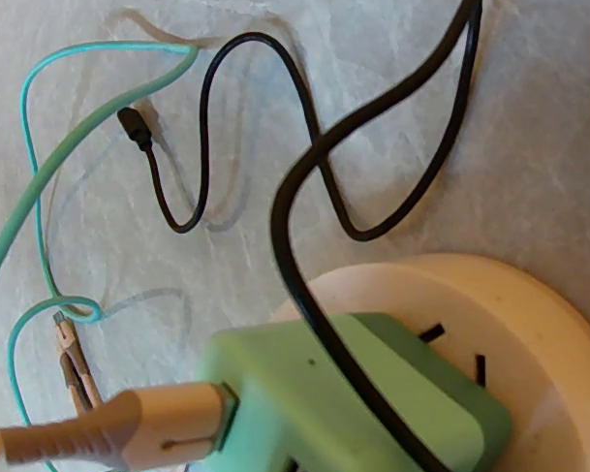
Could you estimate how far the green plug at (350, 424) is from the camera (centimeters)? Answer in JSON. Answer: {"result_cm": 10.7}
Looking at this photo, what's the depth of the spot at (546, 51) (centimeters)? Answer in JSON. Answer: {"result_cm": 13.7}
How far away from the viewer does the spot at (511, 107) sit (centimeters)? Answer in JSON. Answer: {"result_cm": 14.5}
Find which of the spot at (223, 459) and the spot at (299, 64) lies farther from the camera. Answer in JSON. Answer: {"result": "spot at (299, 64)"}
